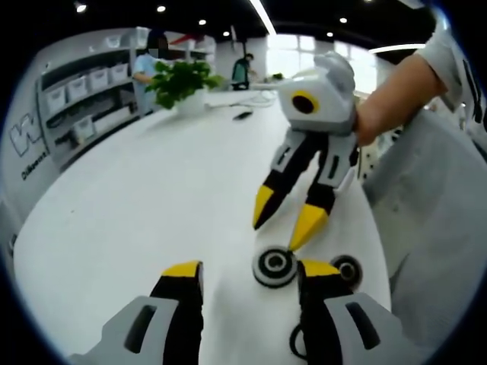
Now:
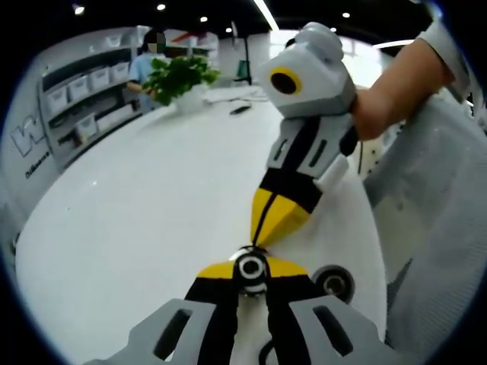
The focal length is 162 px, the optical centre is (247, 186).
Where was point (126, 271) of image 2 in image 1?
[147, 273]
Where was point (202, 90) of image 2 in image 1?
[204, 94]
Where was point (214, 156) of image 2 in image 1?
[225, 161]
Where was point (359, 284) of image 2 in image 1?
[366, 269]
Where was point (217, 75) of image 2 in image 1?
[219, 81]
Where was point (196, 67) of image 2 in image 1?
[199, 71]
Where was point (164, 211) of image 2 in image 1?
[182, 214]
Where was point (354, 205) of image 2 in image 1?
[356, 206]
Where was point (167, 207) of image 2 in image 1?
[184, 209]
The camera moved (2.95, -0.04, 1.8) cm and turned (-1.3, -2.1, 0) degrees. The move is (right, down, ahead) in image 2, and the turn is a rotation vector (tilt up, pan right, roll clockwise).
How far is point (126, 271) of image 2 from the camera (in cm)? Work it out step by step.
Match in image 1: (147, 273)
Lens distortion: too large to triangulate
Depth ~ 12.7 cm
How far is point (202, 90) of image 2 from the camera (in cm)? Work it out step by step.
Match in image 1: (204, 94)
Lens distortion: too large to triangulate
Depth ~ 64.3 cm
